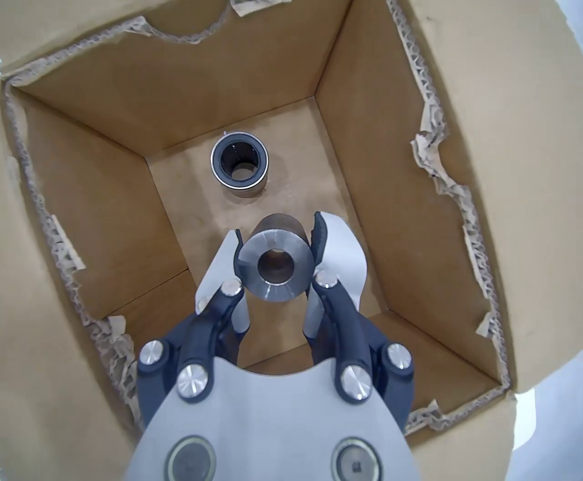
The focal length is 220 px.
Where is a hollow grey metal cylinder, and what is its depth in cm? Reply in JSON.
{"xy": [239, 159], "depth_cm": 23.9}
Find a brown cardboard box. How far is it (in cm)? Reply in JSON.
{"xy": [513, 171], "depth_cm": 11.5}
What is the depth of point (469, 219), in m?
0.124
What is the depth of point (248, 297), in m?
0.264
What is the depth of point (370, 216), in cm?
23.9
